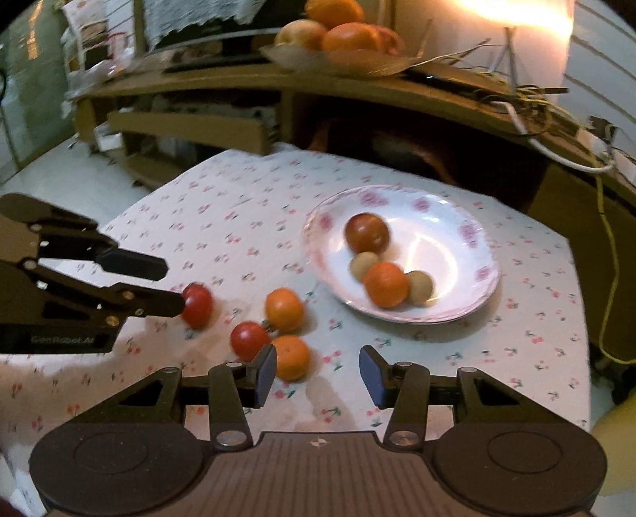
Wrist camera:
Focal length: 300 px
How far is the dark red round fruit at (199, 302) located from the orange fruit at (385, 282)? (in cm) Leave out the unit.
Answer: 14.4
Is the breadth of the orange fruit at (385, 282) smaller than 2 cm? Yes or no?
Answer: No.
Which one is closer up, the dark red round fruit at (199, 302) or the white floral plate?
Answer: dark red round fruit
